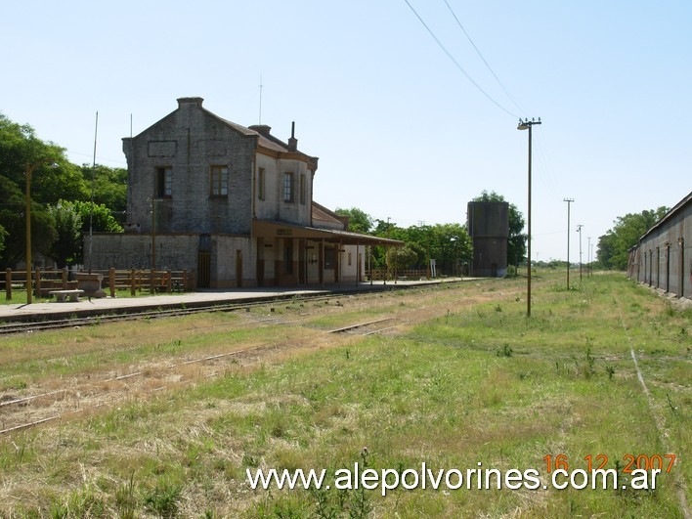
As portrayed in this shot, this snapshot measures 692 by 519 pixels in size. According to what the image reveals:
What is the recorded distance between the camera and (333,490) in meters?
5.31

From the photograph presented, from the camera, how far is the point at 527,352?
13.9m

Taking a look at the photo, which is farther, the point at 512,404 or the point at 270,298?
the point at 270,298

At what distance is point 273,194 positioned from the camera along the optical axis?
42.8 metres

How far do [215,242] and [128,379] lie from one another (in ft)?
85.9

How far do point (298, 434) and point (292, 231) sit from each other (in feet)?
106

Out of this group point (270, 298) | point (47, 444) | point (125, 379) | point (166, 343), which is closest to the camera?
point (47, 444)

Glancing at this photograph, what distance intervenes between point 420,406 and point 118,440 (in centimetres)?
355

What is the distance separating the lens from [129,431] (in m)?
6.76

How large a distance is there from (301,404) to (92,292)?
21.2 meters

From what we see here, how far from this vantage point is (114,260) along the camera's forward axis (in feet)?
122

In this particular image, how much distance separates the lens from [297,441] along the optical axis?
6.68m

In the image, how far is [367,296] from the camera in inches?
1387

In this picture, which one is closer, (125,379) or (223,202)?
(125,379)

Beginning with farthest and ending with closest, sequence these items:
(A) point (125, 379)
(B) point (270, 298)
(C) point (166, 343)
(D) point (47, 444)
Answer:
(B) point (270, 298)
(C) point (166, 343)
(A) point (125, 379)
(D) point (47, 444)

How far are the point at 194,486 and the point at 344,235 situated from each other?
35.4 metres

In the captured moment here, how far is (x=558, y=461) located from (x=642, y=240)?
213 ft

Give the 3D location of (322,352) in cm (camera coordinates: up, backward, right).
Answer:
(-179, -1303, -46)

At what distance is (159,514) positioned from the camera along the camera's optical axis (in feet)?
15.9

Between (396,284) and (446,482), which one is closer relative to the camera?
(446,482)

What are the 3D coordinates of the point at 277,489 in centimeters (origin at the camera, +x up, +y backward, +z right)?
(-182, -536, -55)

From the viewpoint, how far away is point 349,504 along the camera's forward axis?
198 inches

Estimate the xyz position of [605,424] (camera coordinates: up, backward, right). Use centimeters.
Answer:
(-177, -724, 277)
